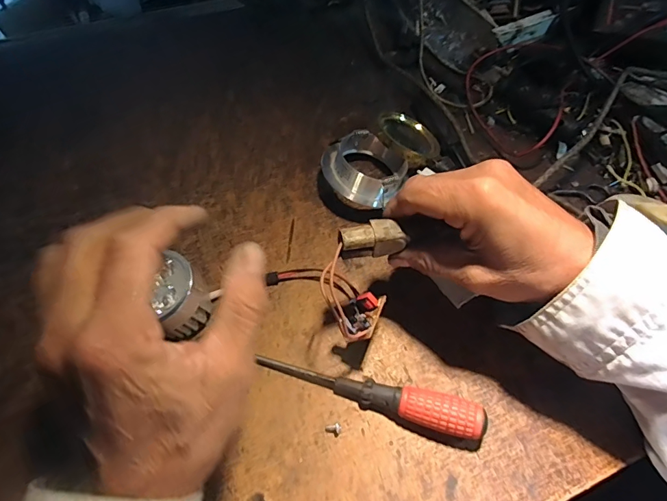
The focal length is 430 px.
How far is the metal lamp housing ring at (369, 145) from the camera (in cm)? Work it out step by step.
Edges: (329, 145), (393, 197)
Physical span across the view ≈ 7.4 cm
Span in pixels = √((393 - 329)² + (197 - 145)²) = 82 px
Depth = focal length · physical span / span in pixels = 430 · 7.4 / 82 = 38.8 cm
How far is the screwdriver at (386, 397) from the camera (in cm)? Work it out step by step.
Edges: (256, 360), (485, 425)
Physical span across the view ≈ 16.2 cm
Span in pixels = √((485 - 256)² + (425 - 360)²) = 238 px
Depth = focal length · physical span / span in pixels = 430 · 16.2 / 238 = 29.3 cm
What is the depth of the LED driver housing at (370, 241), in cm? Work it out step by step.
Edges: (341, 246), (410, 237)
Physical span across the view ≈ 4.5 cm
Span in pixels = √((410 - 341)² + (246 - 237)²) = 70 px
Depth = focal length · physical span / span in pixels = 430 · 4.5 / 70 = 27.6 cm
